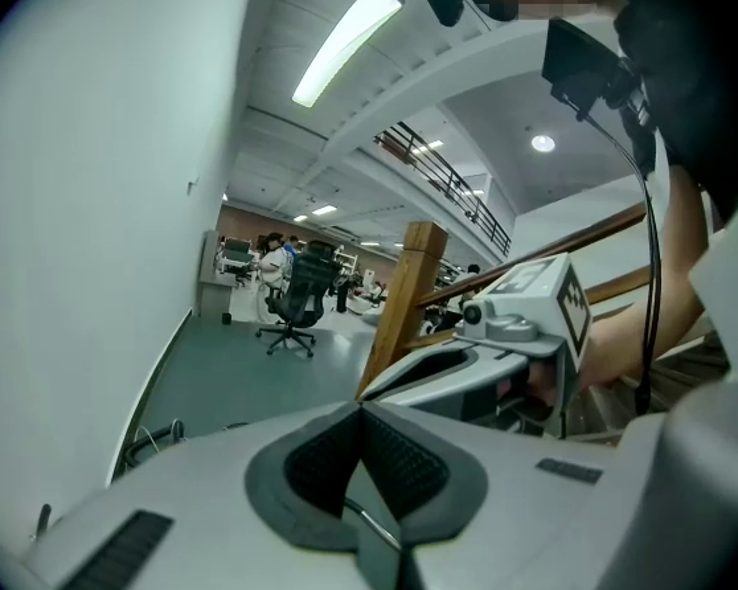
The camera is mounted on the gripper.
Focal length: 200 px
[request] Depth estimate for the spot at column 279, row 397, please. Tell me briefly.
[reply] It's about 1.22 m away.
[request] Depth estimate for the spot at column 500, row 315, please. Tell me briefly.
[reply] It's about 0.14 m away.
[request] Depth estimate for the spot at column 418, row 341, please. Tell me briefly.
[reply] It's about 0.90 m away.
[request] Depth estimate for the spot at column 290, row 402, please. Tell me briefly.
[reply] It's about 1.21 m away.
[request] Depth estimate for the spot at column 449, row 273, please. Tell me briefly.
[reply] It's about 4.33 m away.
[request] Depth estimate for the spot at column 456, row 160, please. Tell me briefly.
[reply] It's about 4.32 m away.
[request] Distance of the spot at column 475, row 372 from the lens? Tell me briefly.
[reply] I'd estimate 0.10 m.
